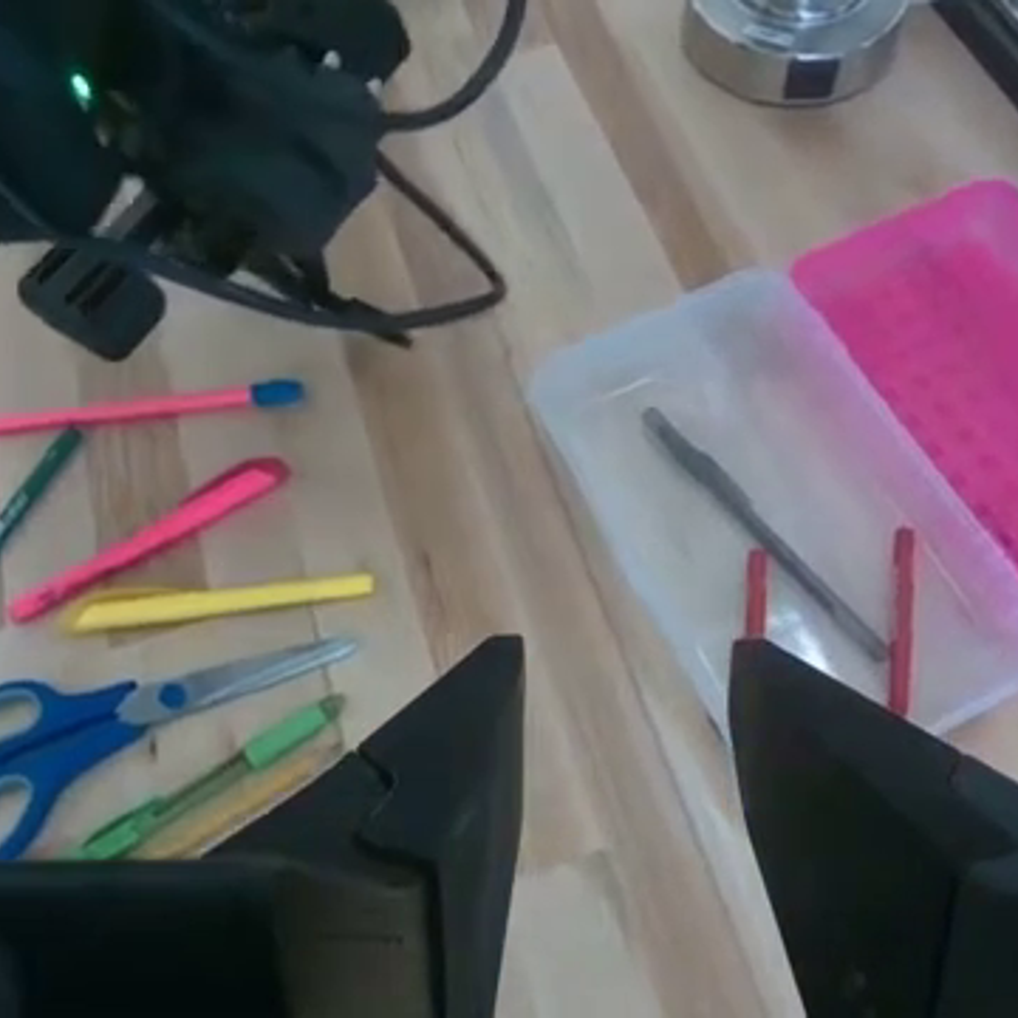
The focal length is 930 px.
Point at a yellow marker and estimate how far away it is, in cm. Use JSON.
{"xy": [224, 600], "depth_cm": 40.3}
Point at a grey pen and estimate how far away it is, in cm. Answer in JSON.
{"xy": [759, 524], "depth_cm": 40.7}
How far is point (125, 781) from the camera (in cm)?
37.7
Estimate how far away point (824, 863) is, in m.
0.08
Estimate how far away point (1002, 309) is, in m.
0.45
